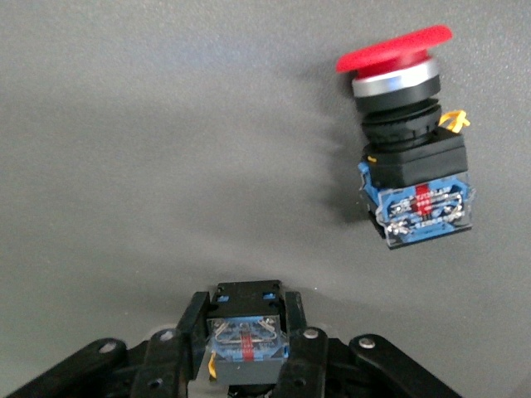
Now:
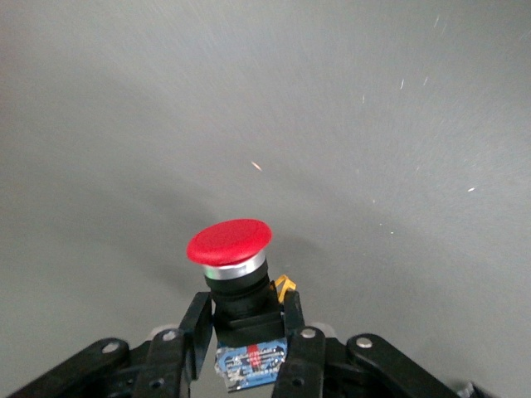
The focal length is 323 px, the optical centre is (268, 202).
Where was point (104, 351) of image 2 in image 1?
on the gripper
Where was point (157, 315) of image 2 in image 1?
[203, 199]
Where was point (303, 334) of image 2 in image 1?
on the gripper
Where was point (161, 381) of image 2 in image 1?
on the gripper
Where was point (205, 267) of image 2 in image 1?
moved
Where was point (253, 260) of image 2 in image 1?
moved
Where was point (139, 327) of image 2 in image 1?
[181, 226]
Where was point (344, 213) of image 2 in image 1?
out of view
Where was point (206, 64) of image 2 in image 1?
out of view
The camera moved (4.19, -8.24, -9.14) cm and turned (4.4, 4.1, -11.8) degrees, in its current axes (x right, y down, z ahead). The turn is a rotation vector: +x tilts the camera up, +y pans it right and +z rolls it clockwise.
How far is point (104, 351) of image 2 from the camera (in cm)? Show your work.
Same point in image 1: it moves with the camera, so can't triangulate
Depth: about 10.6 cm
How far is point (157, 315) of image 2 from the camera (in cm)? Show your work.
Same point in image 1: (203, 199)
Lens distortion: small
Corrected for the turn = (203, 199) rotated by (-4.4, -4.1, 11.8) degrees = (178, 208)
Disparity in y = 208 - 315 = -107 px
Pixels from centre = 208 - 202 = 6 px
Depth = (focal length * move down - pixels from centre * move ahead) / disparity = (323 * (-8.24) - 6 * (-9.14)) / (-107) = (-2661.52 - (-54.84)) / (-107) = -2606.68 / (-107) = 24.4 cm
